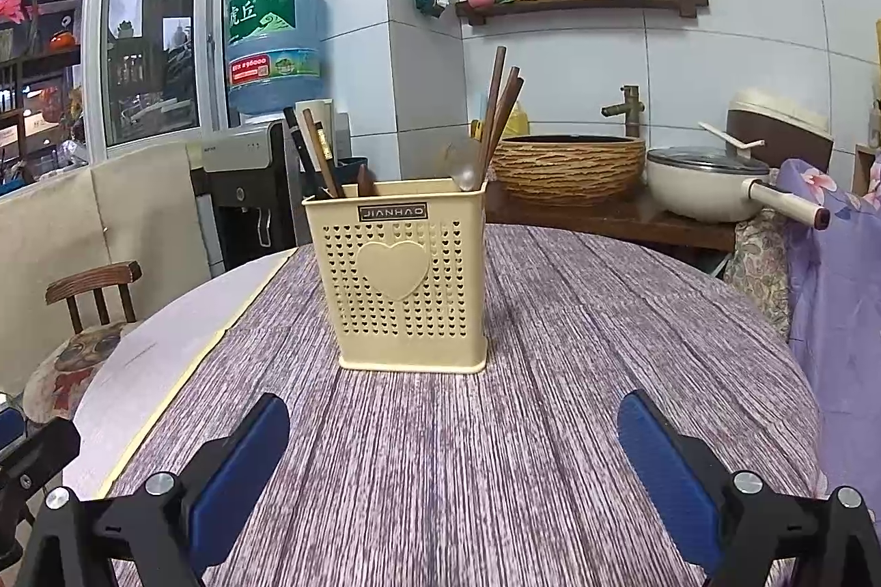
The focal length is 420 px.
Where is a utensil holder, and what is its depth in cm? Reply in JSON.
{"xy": [401, 253], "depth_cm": 31.3}
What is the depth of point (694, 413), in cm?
26.8
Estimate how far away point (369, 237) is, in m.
0.313
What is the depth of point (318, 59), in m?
0.970
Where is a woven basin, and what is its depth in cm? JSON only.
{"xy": [560, 170], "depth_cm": 83.2}
